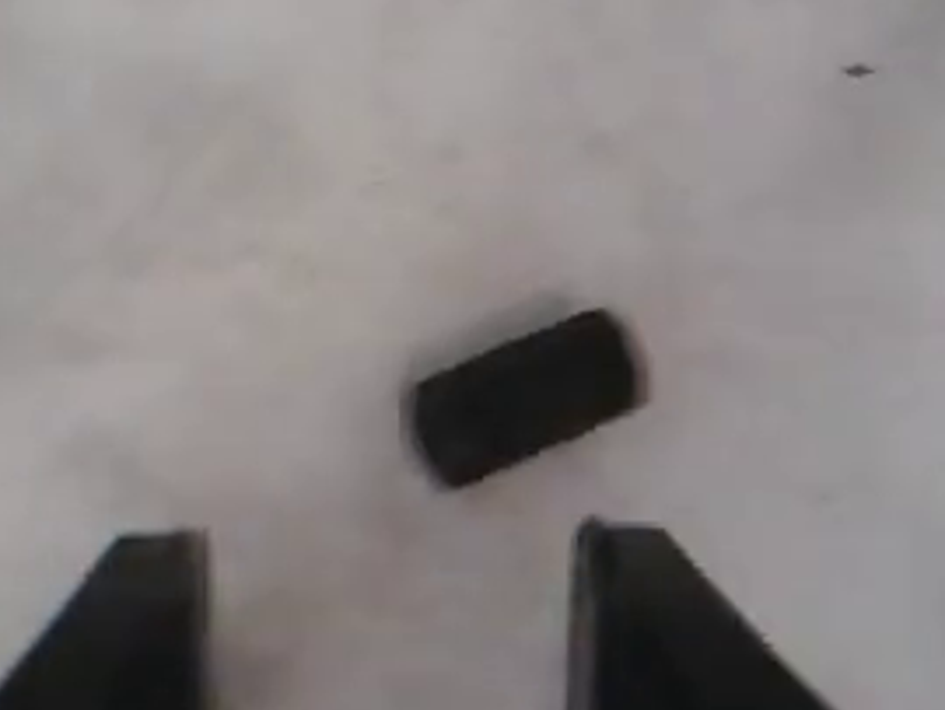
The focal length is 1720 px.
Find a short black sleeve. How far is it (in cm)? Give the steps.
Pixel: (523, 396)
Edges: (413, 447), (630, 349)
Apparent size = √((630 − 413)² + (447 − 349)²) = 238 px
True size ≈ 3.9 cm
Distance from the camera = focal length × true size / apparent size = 1720 × 3.9 / 238 = 28.2 cm
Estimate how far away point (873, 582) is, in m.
0.297
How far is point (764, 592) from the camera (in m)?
0.291
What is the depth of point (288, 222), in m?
0.281
